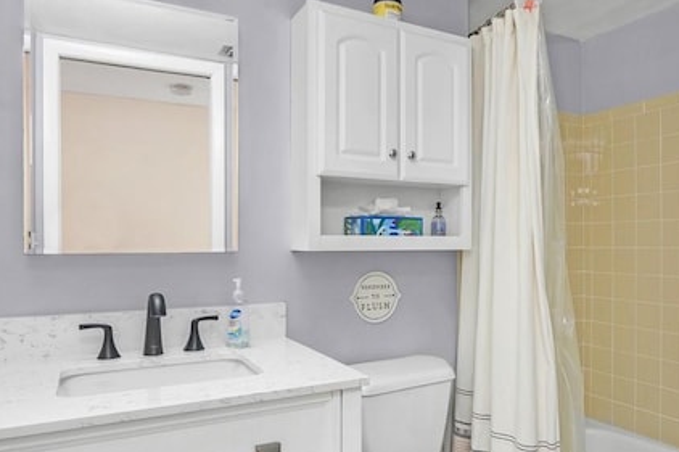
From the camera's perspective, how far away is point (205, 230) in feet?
5.56

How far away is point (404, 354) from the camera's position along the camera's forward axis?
6.63ft

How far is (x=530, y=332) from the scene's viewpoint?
1.68m

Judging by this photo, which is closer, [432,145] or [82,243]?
[82,243]

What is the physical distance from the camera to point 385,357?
6.53ft

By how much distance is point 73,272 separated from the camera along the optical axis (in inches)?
62.0

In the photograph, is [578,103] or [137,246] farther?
[578,103]

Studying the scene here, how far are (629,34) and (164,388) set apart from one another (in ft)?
8.04

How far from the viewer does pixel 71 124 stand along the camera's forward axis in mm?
1567

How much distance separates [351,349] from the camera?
1931 mm

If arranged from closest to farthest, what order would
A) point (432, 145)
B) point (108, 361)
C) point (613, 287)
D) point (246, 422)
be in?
point (246, 422) < point (108, 361) < point (432, 145) < point (613, 287)

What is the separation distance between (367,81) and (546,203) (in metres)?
0.73

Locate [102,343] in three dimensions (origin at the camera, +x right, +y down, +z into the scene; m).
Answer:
(-0.67, 0.34, 1.58)

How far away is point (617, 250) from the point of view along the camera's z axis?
7.84 ft

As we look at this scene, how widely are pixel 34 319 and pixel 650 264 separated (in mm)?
2330

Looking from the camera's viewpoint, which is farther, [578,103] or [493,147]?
[578,103]

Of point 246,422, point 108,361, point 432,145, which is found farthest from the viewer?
point 432,145

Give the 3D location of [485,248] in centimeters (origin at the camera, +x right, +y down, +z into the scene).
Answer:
(54, 8, 189)

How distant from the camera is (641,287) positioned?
7.44 ft

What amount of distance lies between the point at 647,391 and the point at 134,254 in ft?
7.09

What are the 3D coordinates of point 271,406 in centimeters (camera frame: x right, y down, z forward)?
(-15, 42, 123)

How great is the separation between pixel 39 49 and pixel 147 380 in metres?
0.95

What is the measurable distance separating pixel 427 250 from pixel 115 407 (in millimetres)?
1164
